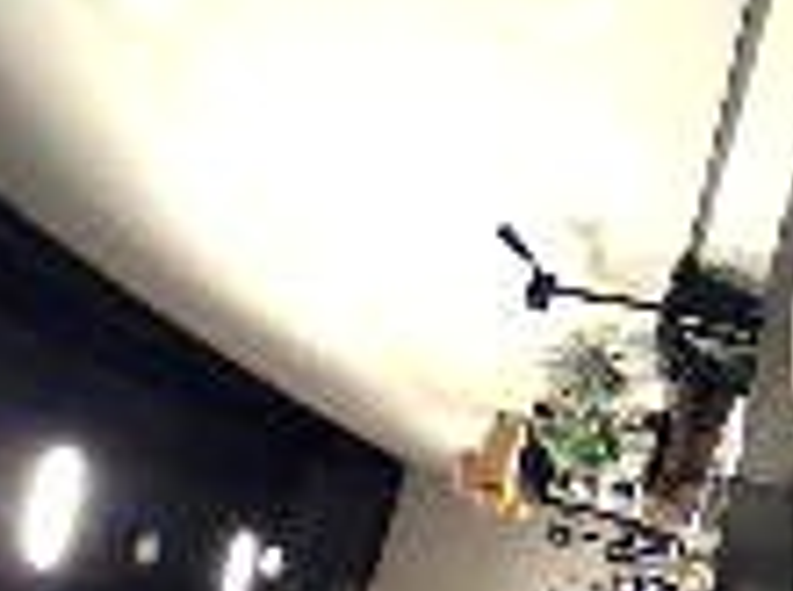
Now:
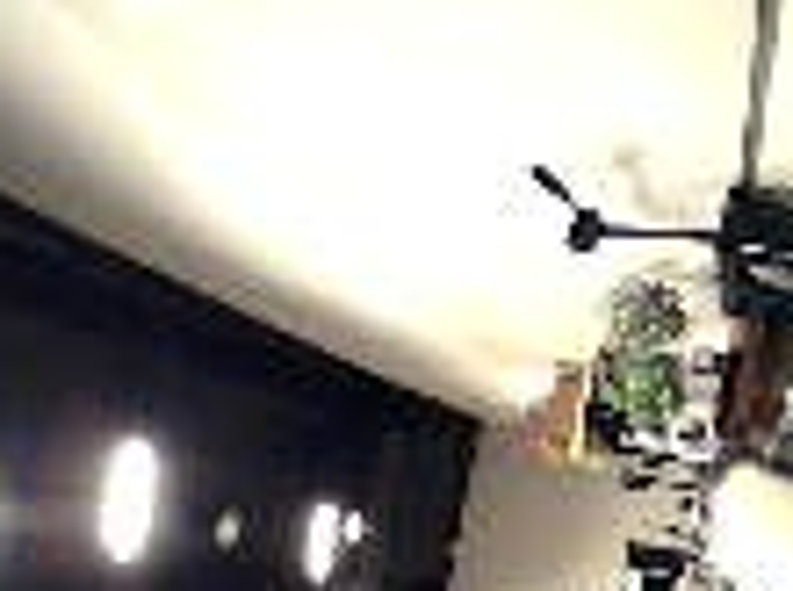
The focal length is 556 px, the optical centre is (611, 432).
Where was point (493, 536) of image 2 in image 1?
[410, 581]
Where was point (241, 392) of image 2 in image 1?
[173, 409]
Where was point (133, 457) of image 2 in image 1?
[59, 462]
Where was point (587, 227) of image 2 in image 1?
[544, 288]
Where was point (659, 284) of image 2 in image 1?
[602, 346]
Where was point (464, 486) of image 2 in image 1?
[385, 529]
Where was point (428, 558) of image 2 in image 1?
out of view
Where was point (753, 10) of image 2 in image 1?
[716, 111]
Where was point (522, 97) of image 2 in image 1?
[499, 161]
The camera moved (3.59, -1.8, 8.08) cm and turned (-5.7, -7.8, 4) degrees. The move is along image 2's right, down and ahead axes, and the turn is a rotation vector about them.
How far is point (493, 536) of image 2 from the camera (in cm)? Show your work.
In image 1: (410, 581)
Lens distortion: too large to triangulate
Estimated depth ~ 574.5 cm
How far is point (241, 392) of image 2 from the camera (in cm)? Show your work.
In image 1: (173, 409)
Lens distortion: too large to triangulate
Estimated depth ~ 331.4 cm
